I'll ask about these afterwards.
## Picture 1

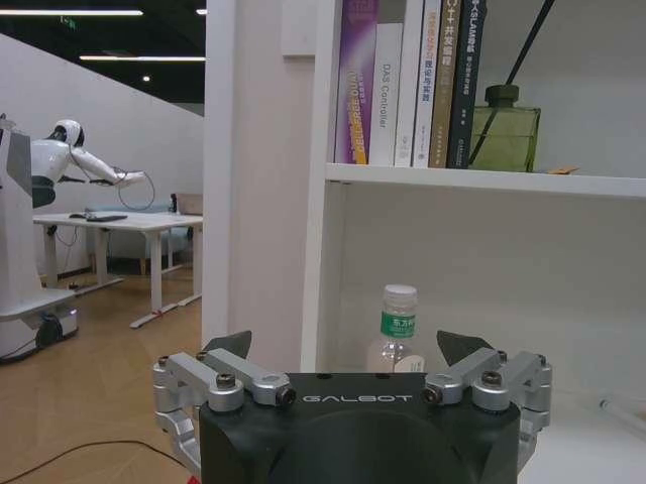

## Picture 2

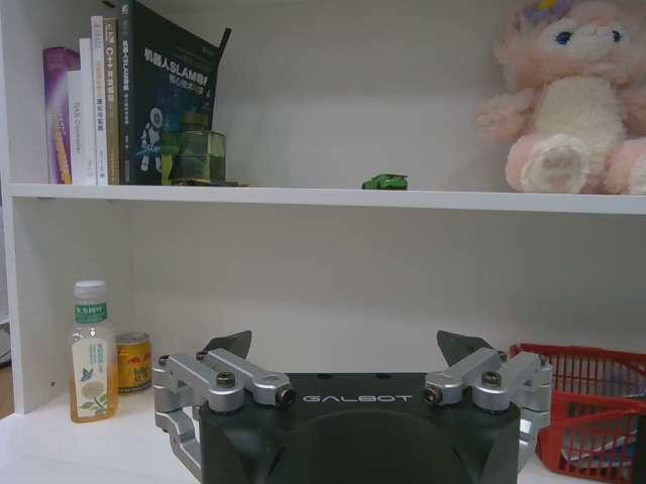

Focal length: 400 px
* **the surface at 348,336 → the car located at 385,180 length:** 1.0 feet
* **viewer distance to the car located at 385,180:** 1.6 feet
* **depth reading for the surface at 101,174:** 1.9 feet
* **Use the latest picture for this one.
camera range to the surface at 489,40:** 2.0 feet
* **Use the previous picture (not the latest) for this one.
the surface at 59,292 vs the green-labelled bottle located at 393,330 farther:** the surface at 59,292
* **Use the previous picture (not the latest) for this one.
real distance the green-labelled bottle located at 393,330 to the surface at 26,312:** 8.2 feet
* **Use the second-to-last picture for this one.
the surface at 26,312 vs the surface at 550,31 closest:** the surface at 550,31
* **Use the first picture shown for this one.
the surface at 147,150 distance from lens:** 16.3 feet
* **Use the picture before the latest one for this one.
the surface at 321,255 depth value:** 1.5 feet
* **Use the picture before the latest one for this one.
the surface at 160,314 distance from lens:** 10.0 feet
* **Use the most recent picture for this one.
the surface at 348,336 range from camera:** 2.3 feet
